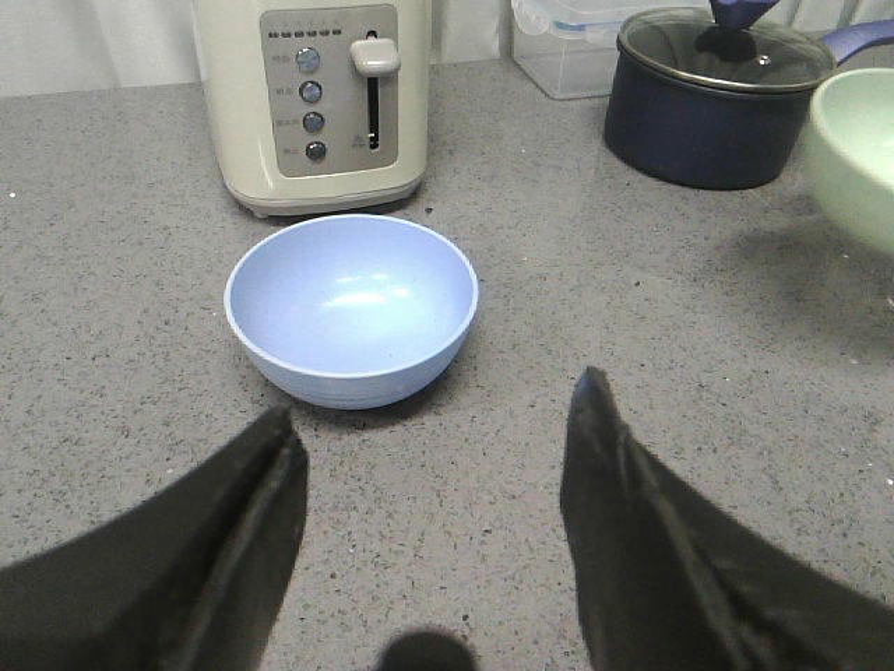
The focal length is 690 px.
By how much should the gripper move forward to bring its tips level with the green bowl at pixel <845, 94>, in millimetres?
approximately 308 mm
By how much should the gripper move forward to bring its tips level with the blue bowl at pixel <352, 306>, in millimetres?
approximately 295 mm
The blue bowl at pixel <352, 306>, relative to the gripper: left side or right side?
left
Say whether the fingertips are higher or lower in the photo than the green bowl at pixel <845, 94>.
lower
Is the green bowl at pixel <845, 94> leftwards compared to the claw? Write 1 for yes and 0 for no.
0
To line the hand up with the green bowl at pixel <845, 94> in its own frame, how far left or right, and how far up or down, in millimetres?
right by 229 mm; up by 47 mm
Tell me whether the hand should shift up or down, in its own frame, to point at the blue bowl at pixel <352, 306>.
down
